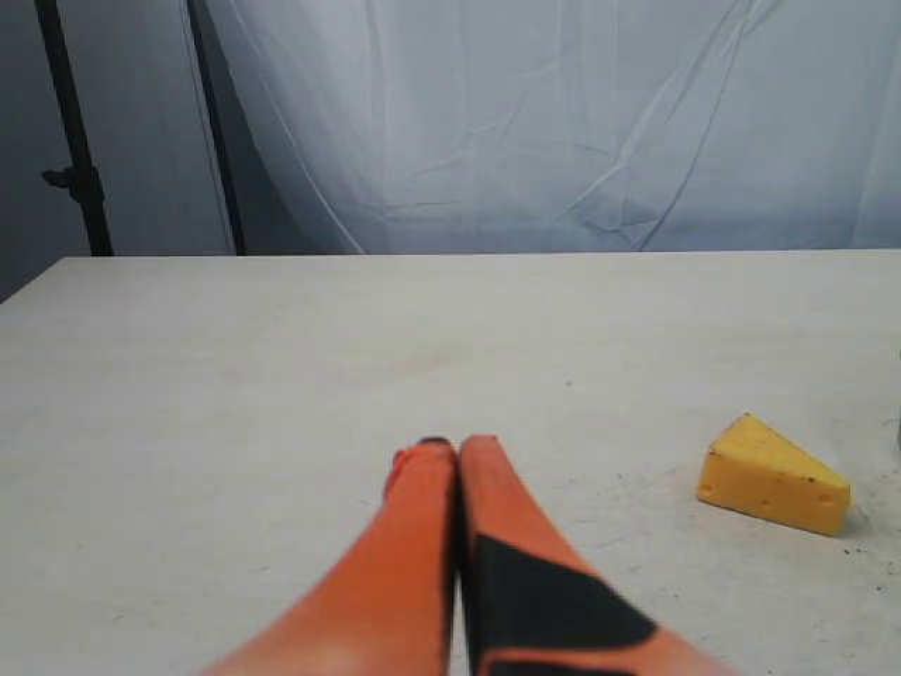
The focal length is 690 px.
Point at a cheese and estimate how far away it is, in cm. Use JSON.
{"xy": [758, 475], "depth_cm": 35.8}
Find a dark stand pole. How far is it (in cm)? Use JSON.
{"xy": [79, 179], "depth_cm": 72.0}
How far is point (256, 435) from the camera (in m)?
0.433
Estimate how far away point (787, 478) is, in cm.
35.2
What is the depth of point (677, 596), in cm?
32.6
